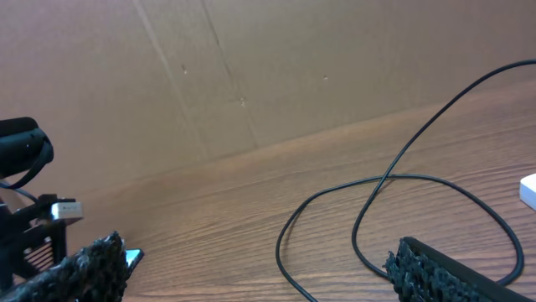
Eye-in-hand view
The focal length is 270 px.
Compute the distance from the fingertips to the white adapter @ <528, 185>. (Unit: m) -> 0.327
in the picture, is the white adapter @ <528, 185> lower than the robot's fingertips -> no
